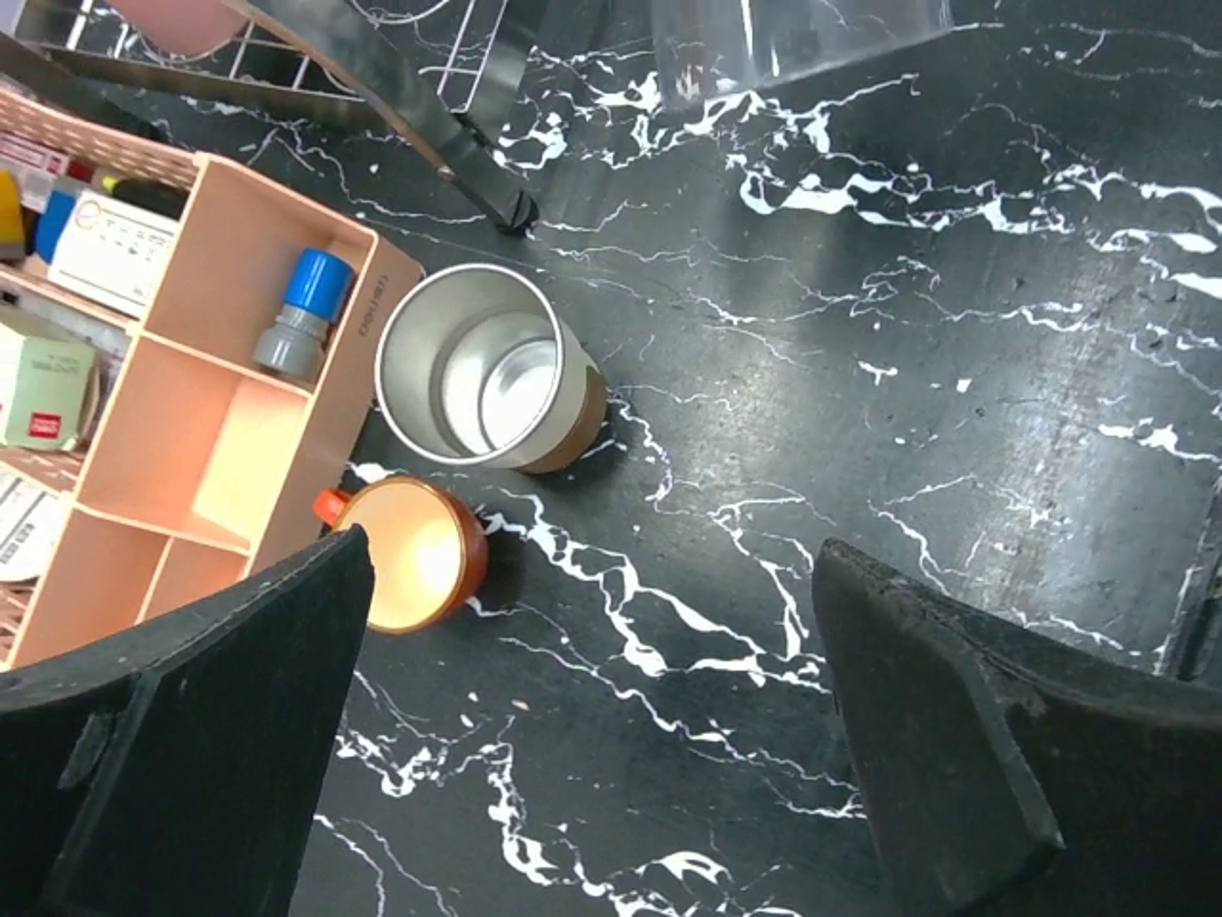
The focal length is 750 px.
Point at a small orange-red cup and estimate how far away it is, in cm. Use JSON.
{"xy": [411, 554], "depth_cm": 31.6}
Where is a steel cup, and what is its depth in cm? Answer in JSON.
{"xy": [493, 396], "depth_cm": 36.7}
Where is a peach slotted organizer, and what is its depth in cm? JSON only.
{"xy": [174, 383], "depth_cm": 34.5}
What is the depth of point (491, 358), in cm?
36.4
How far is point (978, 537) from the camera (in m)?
0.300
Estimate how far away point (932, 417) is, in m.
0.310
